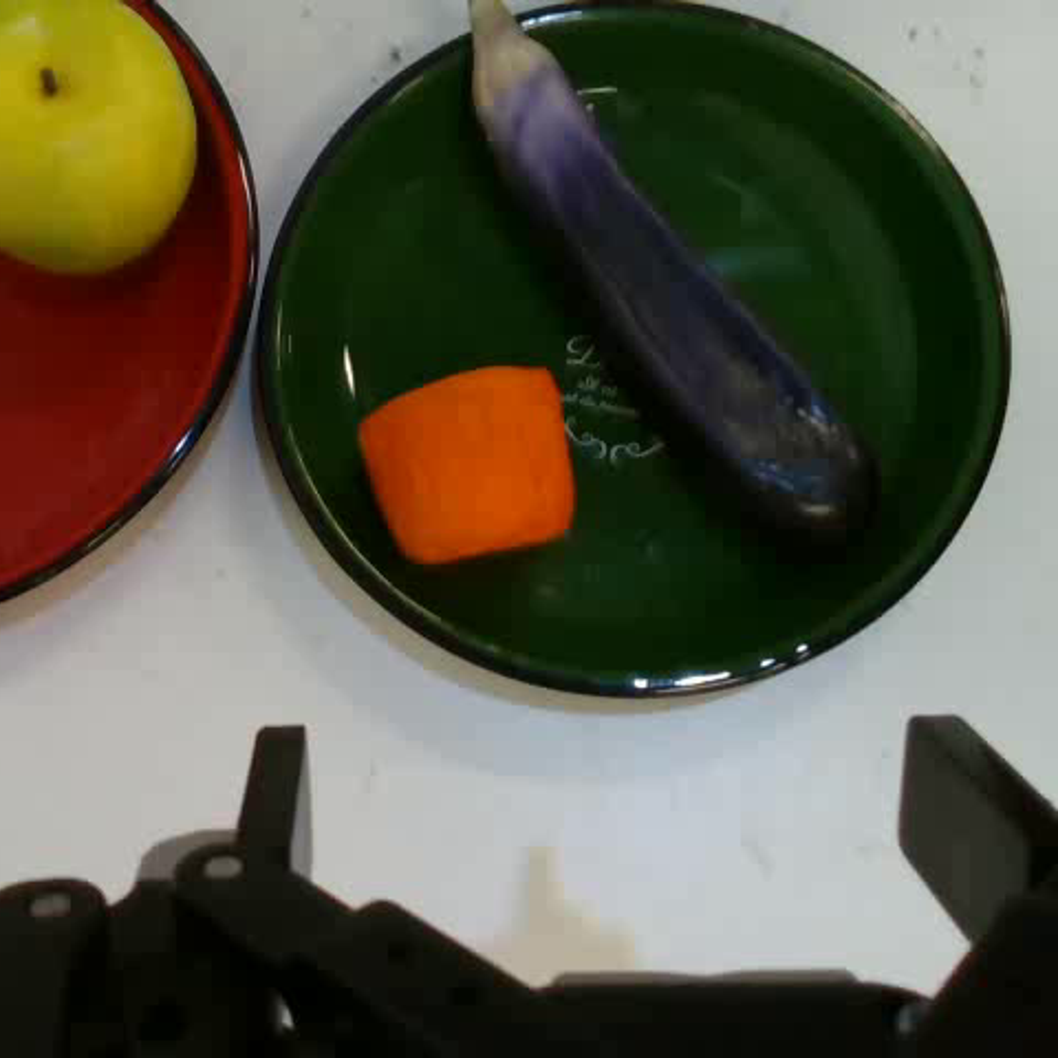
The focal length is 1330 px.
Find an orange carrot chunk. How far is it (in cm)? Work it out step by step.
Pixel: (468, 463)
Edge pixels: (370, 486), (568, 443)
Size in pixels = √((568 − 370)² + (486 − 443)²) = 203 px
Actual size ≈ 6.0 cm
Depth = focal length × actual size / size in pixels = 1330 × 6.0 / 203 = 39.3 cm
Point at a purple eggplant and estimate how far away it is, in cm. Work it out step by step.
Pixel: (662, 289)
Edge pixels: (472, 68), (844, 533)
Size in pixels = √((844 − 472)² + (533 − 68)²) = 595 px
Actual size ≈ 18.6 cm
Depth = focal length × actual size / size in pixels = 1330 × 18.6 / 595 = 41.6 cm
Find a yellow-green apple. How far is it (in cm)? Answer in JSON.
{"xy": [60, 131], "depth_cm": 39.7}
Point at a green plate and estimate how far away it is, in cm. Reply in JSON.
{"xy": [884, 265], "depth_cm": 43.5}
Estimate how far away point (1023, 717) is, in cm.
40.7
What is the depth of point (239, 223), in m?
0.426
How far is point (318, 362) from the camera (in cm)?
43.3
